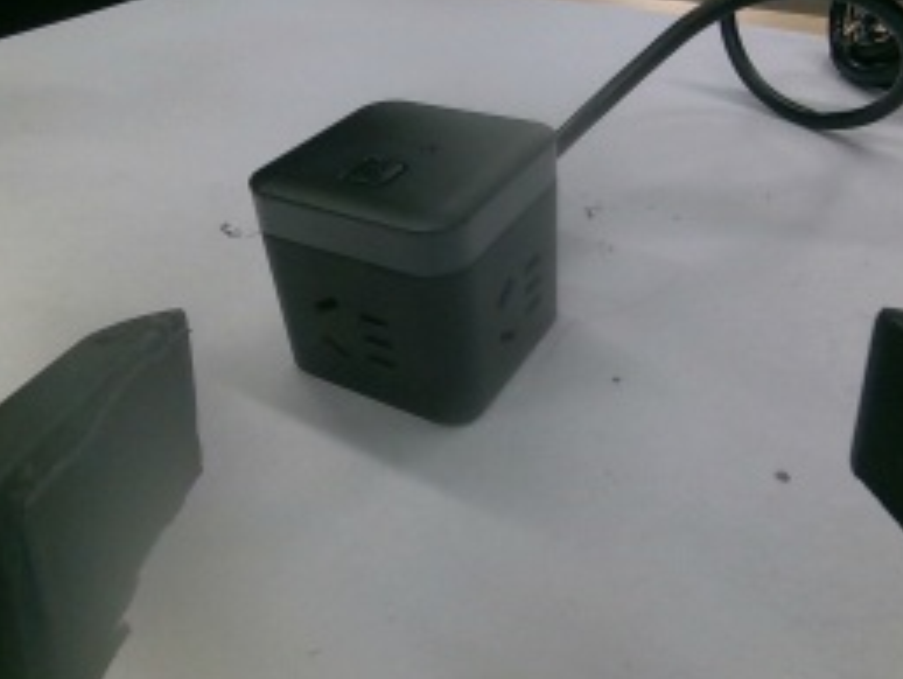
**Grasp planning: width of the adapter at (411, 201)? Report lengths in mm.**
73 millimetres

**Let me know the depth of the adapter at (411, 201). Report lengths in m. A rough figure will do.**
0.16 metres

